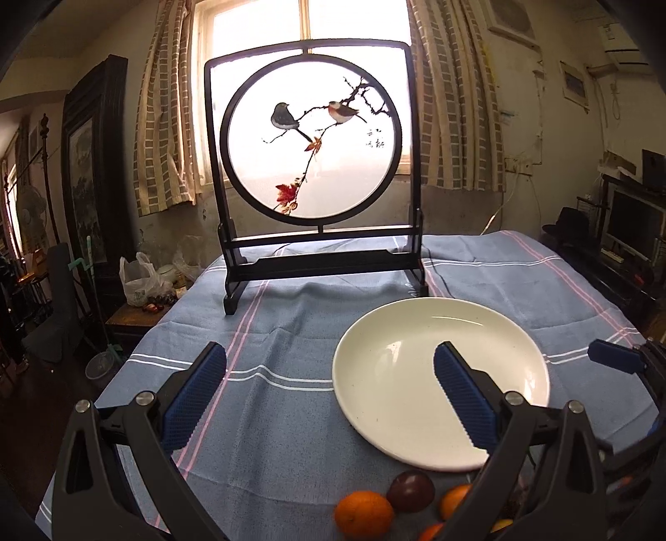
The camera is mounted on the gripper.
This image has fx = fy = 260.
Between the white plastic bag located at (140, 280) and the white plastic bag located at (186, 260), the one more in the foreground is the white plastic bag located at (140, 280).
